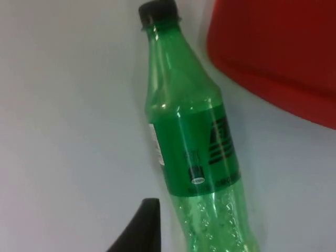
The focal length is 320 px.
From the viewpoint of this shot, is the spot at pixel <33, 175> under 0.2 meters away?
no

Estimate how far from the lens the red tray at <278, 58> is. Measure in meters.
0.290 meters.

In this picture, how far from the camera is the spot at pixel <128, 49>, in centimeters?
The camera is 27.2 centimeters from the spot at pixel <128, 49>.

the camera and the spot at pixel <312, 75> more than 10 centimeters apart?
yes

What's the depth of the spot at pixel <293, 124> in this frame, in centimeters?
I'd estimate 30.3 centimeters.

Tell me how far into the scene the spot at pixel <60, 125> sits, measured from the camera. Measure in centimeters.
The spot at pixel <60, 125> sits about 27.0 centimeters away.

